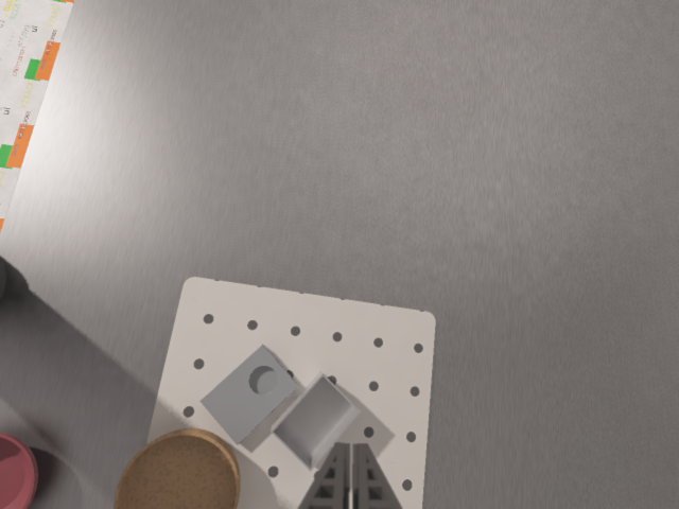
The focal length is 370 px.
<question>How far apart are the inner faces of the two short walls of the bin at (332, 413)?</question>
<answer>2.5 in</answer>
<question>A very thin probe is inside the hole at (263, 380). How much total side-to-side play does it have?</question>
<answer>1.1 in</answer>
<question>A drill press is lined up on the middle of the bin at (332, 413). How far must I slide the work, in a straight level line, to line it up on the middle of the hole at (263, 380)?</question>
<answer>2.4 in</answer>
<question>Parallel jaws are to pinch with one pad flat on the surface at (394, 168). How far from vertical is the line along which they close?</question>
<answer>0°</answer>
